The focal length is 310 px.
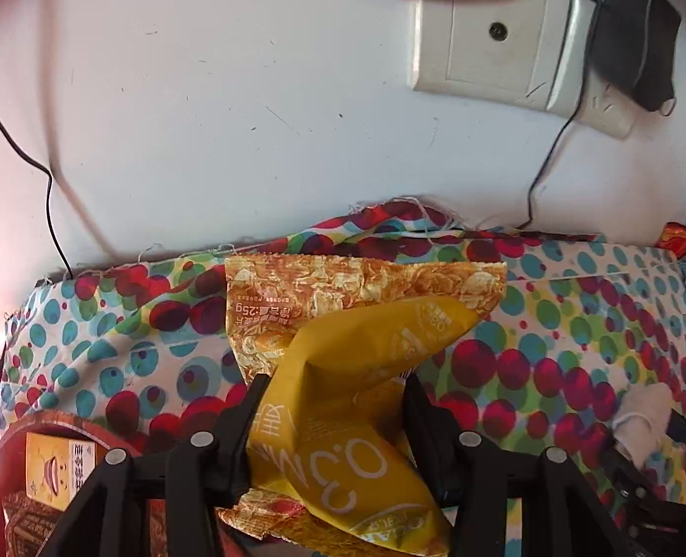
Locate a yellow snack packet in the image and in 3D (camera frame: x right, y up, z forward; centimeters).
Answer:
[365, 352], at (0.7, -2.1, 8.5)

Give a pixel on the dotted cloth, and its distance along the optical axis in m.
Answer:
(539, 352), 0.173 m

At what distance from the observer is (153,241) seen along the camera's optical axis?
219 mm

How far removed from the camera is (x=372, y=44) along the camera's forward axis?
11.5cm

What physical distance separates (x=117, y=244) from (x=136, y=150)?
0.364ft

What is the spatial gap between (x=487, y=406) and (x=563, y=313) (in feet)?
0.333

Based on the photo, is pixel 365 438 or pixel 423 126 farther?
pixel 423 126

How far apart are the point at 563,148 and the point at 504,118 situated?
5.8 cm

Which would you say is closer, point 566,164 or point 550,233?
point 566,164

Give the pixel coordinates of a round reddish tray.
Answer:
(42, 422)

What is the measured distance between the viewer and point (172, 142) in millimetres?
150

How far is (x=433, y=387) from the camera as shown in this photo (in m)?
0.160

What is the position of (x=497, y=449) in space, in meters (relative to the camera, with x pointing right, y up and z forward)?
(0.042, -0.045, 0.064)

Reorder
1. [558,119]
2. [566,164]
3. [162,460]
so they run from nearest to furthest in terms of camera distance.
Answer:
1. [162,460]
2. [558,119]
3. [566,164]

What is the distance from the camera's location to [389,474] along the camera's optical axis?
0.216 ft

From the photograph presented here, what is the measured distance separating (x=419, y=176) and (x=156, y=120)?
16.6cm

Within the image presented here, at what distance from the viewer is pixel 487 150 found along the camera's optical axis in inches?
6.57

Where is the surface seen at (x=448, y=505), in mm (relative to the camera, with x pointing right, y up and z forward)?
(27, -56, 58)

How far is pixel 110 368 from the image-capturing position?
0.546ft

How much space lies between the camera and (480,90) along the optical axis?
0.127 m
